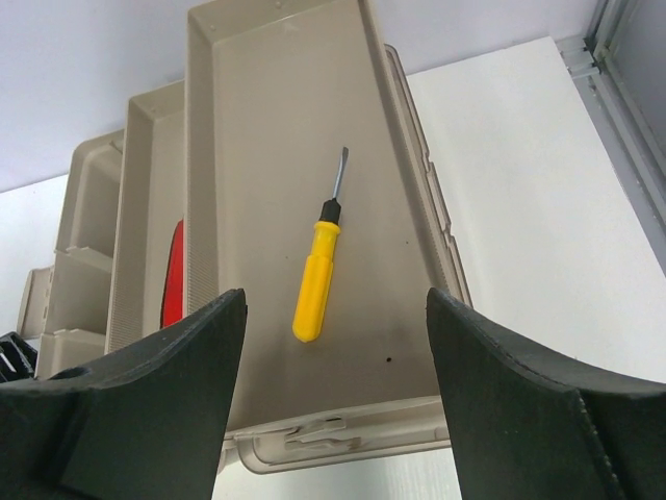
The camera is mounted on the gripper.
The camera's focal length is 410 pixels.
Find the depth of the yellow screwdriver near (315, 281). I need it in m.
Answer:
It's about 0.271 m away.
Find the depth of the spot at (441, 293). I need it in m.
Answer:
It's about 0.134 m away.
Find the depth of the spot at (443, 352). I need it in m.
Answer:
It's about 0.125 m away.
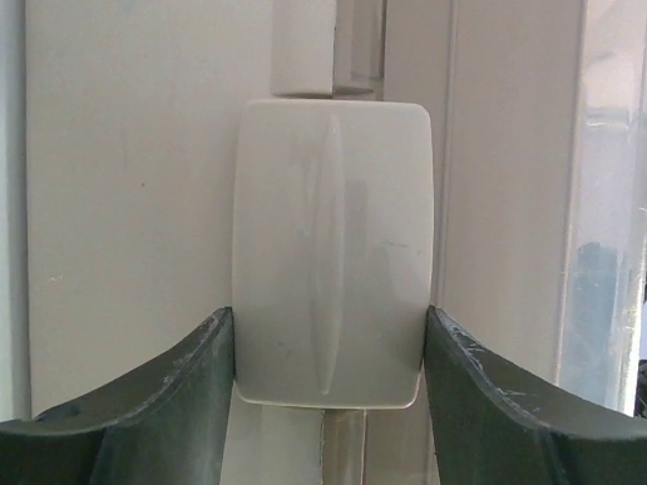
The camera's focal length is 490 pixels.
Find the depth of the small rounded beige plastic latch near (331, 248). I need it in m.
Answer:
It's about 0.135 m away.
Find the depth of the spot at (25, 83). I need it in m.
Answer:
It's about 0.156 m away.
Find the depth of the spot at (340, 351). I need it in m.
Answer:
It's about 0.136 m away.
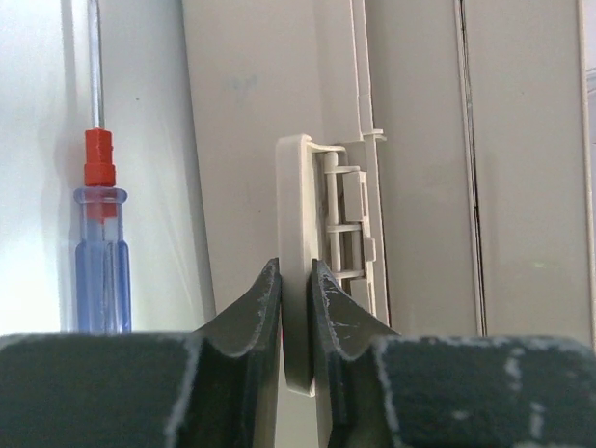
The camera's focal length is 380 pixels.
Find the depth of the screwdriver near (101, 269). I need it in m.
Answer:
It's about 0.157 m away.
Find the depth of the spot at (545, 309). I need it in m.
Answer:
It's about 0.171 m away.
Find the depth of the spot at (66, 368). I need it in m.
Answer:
It's about 0.032 m away.
